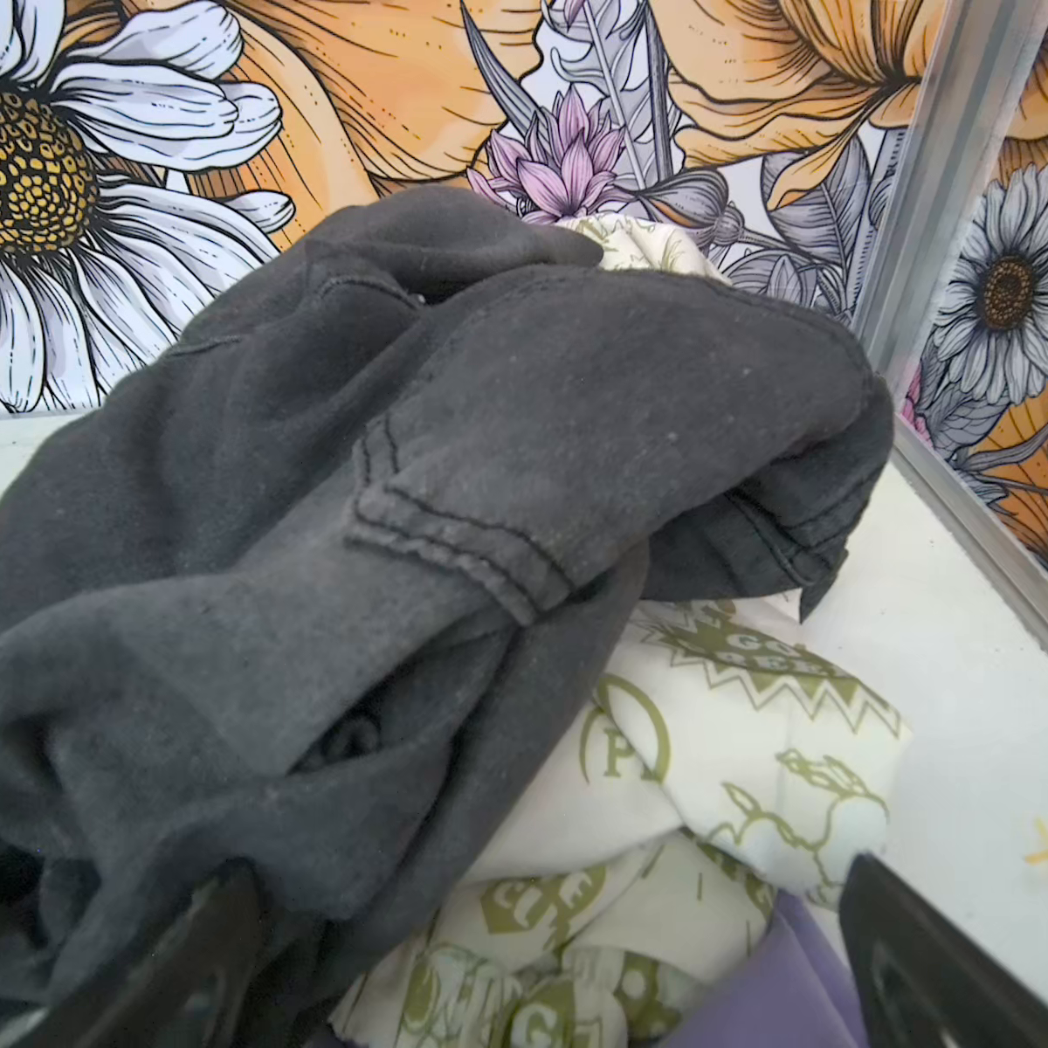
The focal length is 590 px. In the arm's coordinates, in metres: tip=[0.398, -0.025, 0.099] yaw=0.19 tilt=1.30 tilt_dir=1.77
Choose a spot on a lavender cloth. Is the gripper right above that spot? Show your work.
Lavender cloth: at (788, 1002)
Going straight down, the gripper lands at: (554, 993)
Gap right in the picture: about 0.051 m
Gap up in the picture: about -0.003 m
Picture right, in the arm's axes = (cos(yaw), sin(yaw)) = (cos(0.19), sin(0.19)) = (0.982, 0.189)
Picture up, in the arm's axes = (-sin(yaw), cos(yaw)) = (-0.189, 0.982)
Move = gap right * picture right + gap up * picture up = 0.051 * (0.982, 0.189) + (-0.003) * (-0.189, 0.982) = (0.051, 0.007) m
Goal = tip + move = (0.398, -0.025) + (0.051, 0.007) = (0.449, -0.018) m
Distance to move = sqrt(0.051^2 + 0.007^2) = 0.051 m
Lined up (within 0.02 m)? 0.051 >= 0.02, so no
